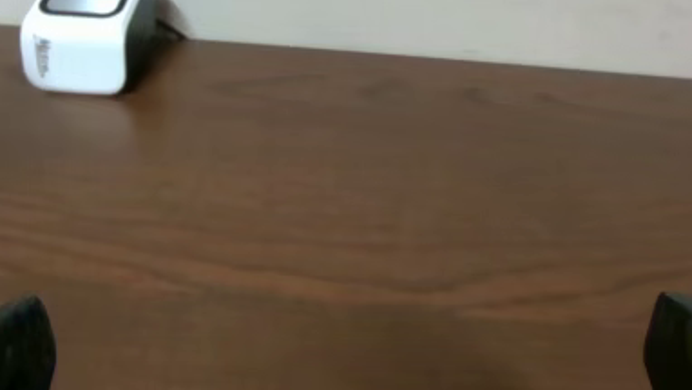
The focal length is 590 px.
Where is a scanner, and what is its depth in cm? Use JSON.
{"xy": [93, 26], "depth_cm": 46.9}
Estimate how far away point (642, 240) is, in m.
0.374
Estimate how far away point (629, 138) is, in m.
0.486
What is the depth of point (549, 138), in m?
0.479
